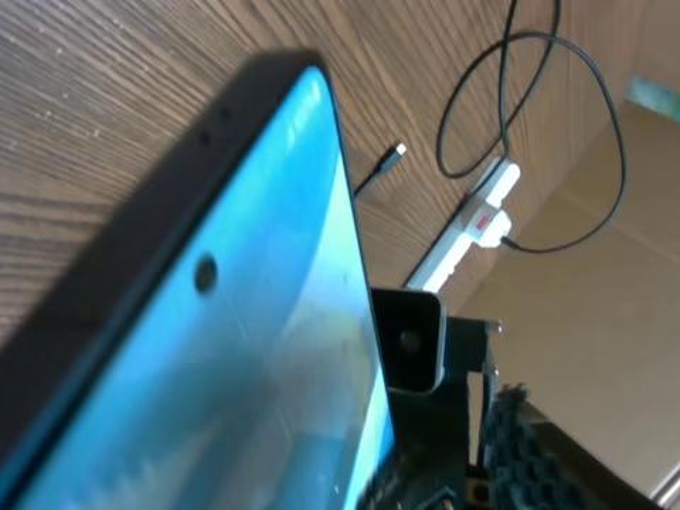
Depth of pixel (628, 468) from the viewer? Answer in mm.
About 751 mm.
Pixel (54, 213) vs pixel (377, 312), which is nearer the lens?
Pixel (377, 312).
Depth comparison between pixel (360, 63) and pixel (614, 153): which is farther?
Pixel (614, 153).
